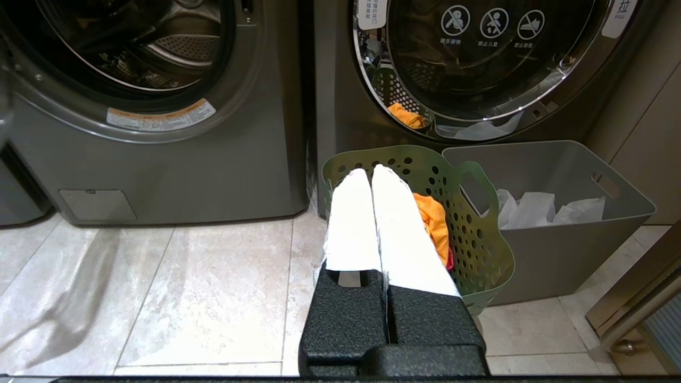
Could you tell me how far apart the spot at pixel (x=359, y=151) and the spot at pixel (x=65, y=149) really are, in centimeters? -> 68.1 cm.
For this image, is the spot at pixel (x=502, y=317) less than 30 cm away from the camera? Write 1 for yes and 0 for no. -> 0
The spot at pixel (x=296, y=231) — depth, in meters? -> 0.992 m.
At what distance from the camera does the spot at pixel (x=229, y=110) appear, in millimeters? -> 780 mm.
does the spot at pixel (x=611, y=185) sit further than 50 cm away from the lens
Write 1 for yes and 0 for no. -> 1
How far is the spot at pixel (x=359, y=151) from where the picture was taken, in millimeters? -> 758 mm.
